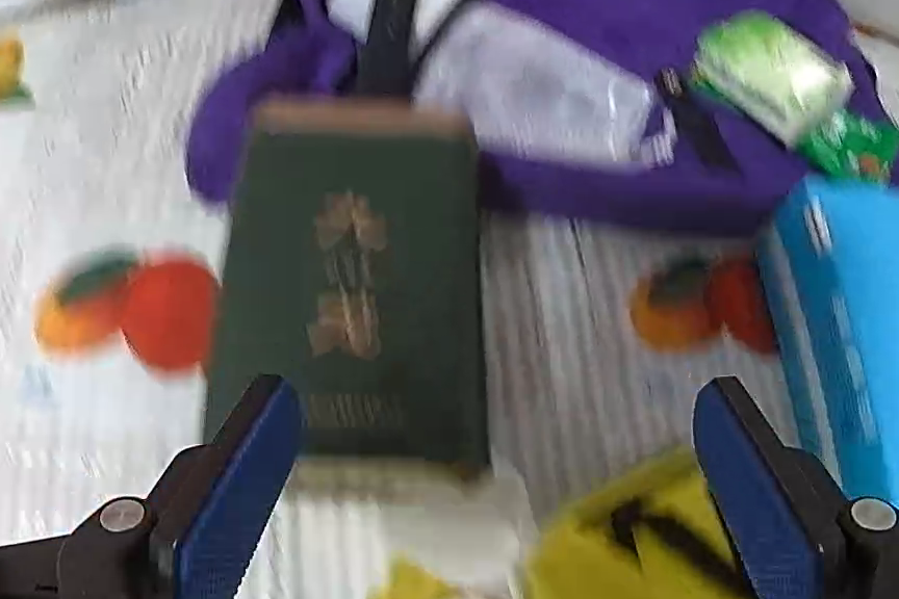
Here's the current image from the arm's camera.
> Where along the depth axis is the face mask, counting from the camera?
About 29.9 cm.
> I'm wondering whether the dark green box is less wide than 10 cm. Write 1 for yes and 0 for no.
1
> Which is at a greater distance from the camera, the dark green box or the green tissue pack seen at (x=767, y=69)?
Looks like the green tissue pack.
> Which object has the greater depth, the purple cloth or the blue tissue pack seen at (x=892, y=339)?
It would be the purple cloth.
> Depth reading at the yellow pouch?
Maybe 14.9 cm.
